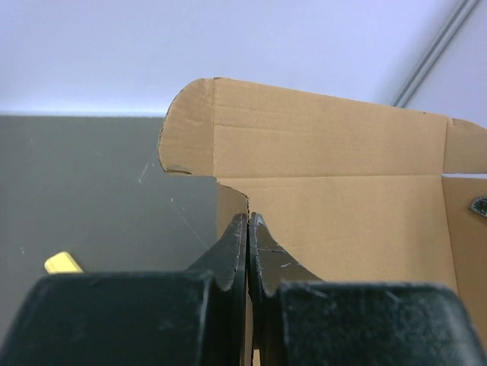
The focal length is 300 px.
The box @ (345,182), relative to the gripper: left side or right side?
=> Compared with the jaws, the box is off to the right.
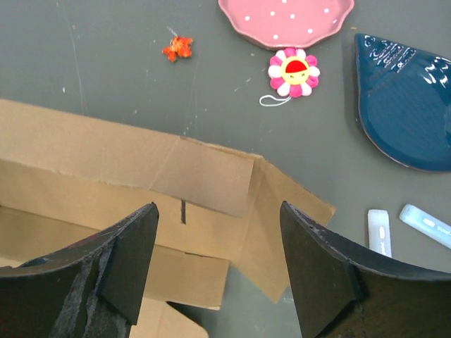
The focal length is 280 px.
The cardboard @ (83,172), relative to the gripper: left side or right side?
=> Compared with the jaws, the cardboard @ (83,172) is off to the left.
